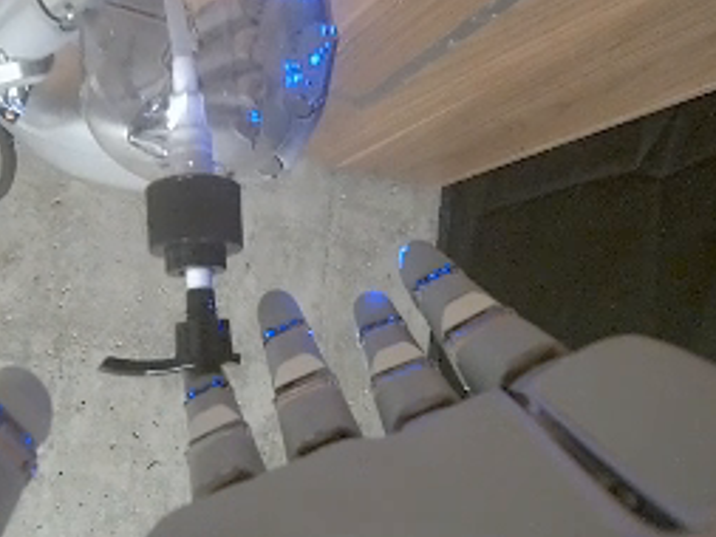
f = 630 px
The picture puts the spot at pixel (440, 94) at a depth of 25.8 inches.
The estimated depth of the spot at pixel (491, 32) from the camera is 20.9 inches.
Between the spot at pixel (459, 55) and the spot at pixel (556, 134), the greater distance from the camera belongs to the spot at pixel (556, 134).
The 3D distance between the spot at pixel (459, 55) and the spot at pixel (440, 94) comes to 3.2 inches.
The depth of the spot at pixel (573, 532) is 2.4 inches.
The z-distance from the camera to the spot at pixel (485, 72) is 23.8 inches.
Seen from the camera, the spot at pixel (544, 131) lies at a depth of 29.1 inches.
